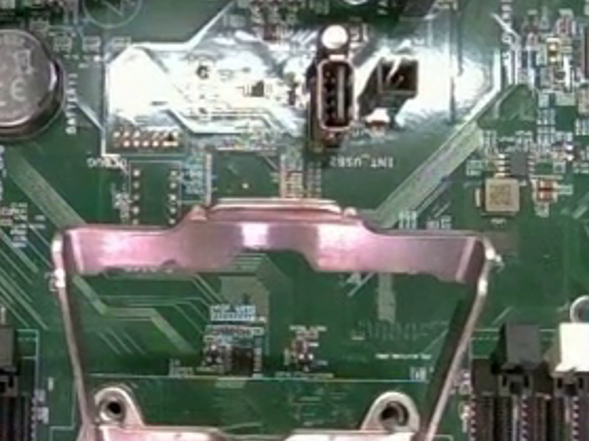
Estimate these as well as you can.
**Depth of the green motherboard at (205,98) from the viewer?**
6.8 in

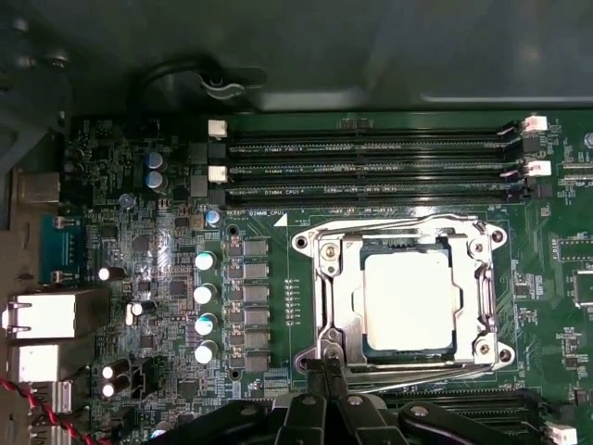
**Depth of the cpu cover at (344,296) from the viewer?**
6.5 in

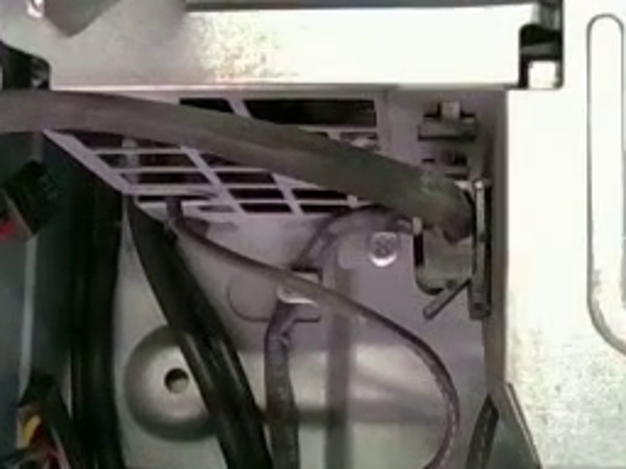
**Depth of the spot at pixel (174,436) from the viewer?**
8.8 in

